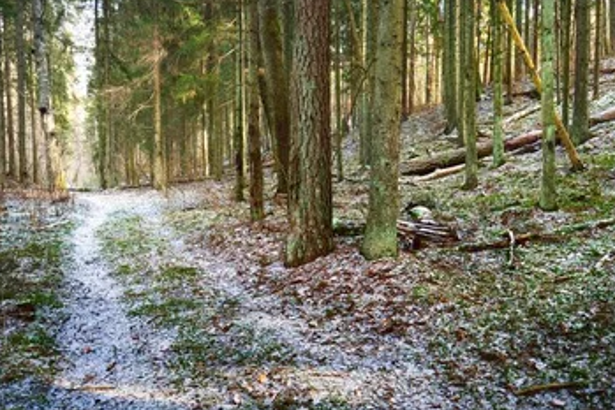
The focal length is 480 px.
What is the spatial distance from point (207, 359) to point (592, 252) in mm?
5242

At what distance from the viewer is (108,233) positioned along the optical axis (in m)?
12.5

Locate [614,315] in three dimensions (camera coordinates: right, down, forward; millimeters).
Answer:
(3189, 1156, 4669)

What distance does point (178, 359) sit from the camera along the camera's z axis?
202 inches

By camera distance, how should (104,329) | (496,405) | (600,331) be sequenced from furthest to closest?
(104,329)
(600,331)
(496,405)

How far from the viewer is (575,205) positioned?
8.74 metres

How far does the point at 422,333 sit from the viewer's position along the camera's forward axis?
511 cm

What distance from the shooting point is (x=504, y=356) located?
444cm

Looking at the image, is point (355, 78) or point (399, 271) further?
point (355, 78)

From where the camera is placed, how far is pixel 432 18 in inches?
1170

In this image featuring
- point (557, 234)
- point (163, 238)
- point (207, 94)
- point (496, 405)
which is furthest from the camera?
point (207, 94)

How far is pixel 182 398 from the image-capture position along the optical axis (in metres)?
4.30

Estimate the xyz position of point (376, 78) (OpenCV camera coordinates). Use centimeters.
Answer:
(106, -189, 726)

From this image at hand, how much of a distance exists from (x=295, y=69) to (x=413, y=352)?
202 inches

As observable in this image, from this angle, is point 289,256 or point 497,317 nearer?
point 497,317

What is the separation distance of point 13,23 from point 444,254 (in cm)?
2849

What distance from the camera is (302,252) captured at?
7990 millimetres

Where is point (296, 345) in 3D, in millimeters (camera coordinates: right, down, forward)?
(-103, 1571, 5228)

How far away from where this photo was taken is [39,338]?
5.82 metres

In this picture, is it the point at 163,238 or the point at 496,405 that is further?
the point at 163,238

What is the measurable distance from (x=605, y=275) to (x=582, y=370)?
204 cm

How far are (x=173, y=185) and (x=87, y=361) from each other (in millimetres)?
20551

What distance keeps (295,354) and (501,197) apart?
7.32 meters
